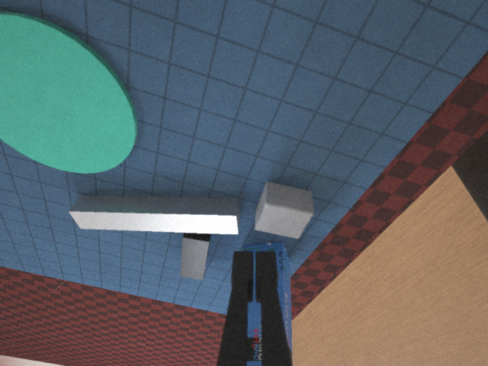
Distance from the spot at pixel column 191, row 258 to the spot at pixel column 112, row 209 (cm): 7.5 cm
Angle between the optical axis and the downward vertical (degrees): 44°
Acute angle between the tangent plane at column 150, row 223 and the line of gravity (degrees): 90°
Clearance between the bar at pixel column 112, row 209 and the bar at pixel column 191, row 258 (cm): 0.5 cm
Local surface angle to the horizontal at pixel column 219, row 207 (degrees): 90°
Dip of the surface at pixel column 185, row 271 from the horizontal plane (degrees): 0°
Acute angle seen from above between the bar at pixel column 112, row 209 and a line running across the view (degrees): 3°
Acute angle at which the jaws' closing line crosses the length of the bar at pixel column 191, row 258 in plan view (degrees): 78°
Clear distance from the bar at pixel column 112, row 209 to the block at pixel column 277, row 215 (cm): 1.3 cm
